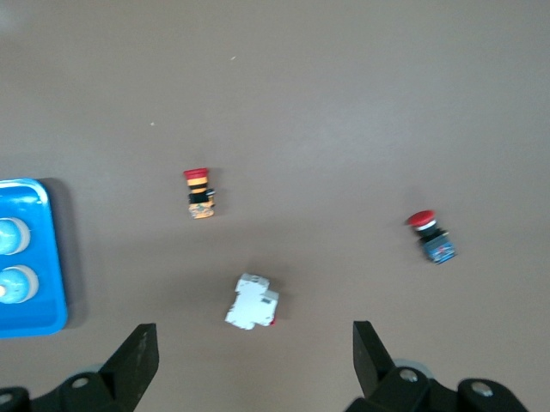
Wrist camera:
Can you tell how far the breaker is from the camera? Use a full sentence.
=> Judging by eye, the breaker is 519 mm from the camera.
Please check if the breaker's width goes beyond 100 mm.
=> no
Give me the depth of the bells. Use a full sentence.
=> Measured from the camera, the bells are 541 mm away.
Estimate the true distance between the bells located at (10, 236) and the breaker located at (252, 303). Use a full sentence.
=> Taking depth into account, the bells and the breaker are 412 mm apart.
